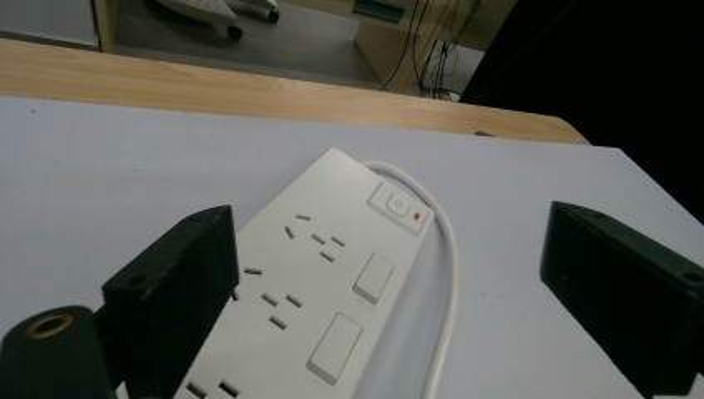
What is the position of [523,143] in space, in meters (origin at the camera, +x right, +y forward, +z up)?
(0.204, 0.428, 0.067)

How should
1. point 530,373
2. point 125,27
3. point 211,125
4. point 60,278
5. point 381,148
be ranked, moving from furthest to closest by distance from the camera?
point 125,27
point 381,148
point 211,125
point 530,373
point 60,278

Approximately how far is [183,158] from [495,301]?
225mm

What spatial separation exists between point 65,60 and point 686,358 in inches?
14.79

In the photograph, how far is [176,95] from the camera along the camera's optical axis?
295mm

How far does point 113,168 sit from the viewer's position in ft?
0.668

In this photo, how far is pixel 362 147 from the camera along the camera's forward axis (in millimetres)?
304

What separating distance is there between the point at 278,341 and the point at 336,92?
300 mm

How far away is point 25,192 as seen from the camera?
178mm

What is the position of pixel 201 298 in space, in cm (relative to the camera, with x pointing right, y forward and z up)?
(-3.3, 7.8, -2.1)

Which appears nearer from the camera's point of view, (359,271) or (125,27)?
(359,271)

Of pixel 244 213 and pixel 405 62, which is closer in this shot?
pixel 244 213

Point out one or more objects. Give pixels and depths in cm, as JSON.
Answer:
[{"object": "red light", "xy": [417, 216], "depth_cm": 22.9}, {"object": "strip", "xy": [324, 281], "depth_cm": 17.6}]

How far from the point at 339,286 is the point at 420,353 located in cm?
6.4

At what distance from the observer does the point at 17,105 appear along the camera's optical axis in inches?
8.24

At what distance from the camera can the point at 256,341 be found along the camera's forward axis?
5.73 inches

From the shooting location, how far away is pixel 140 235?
18.4cm

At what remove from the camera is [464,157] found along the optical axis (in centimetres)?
35.4
